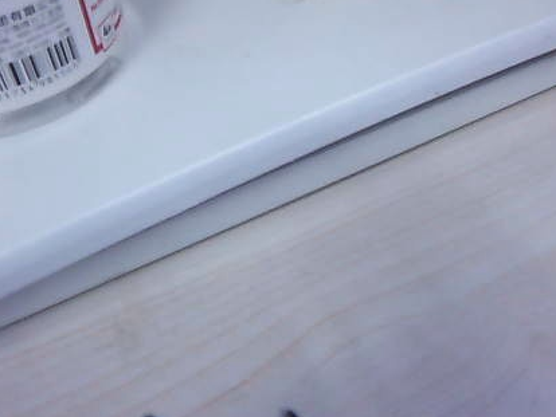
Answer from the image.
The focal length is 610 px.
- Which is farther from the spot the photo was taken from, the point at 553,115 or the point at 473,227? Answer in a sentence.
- Given the point at 553,115 and the point at 473,227, the farther one from the lens is the point at 553,115.
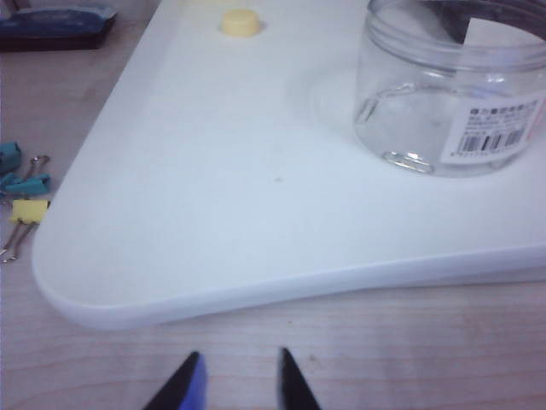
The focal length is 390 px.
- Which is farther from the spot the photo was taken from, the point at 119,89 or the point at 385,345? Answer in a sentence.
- Given the point at 119,89 and the point at 385,345, the farther one from the lens is the point at 119,89.
